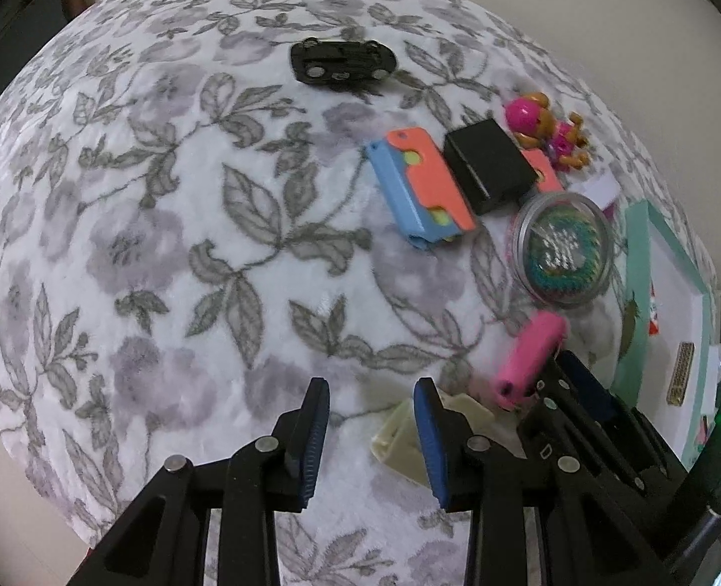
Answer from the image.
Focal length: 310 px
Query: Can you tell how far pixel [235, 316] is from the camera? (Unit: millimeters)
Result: 145 millimeters
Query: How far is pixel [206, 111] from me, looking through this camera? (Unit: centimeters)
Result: 16.2 centimeters
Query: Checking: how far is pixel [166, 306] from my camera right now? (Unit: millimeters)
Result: 138 millimeters
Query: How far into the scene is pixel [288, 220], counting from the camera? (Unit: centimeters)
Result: 15.8 centimeters
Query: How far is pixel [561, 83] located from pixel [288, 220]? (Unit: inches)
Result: 14.3 inches
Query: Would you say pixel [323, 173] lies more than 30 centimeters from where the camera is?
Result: Nope
